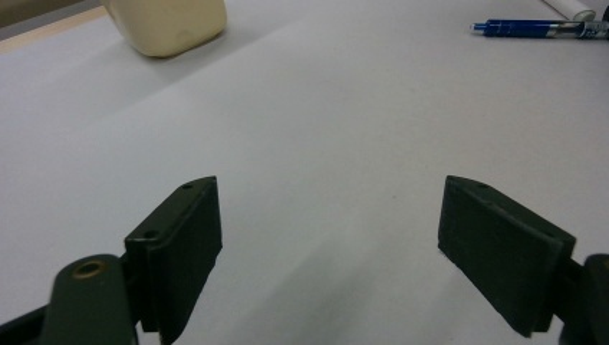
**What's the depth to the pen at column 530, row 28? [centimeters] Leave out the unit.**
24.4

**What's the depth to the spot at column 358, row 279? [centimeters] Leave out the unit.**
13.6

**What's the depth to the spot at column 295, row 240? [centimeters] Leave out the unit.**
14.9

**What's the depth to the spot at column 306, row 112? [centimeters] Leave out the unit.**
20.9

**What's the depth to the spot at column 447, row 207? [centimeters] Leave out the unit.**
9.2

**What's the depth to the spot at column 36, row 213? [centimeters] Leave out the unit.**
17.0

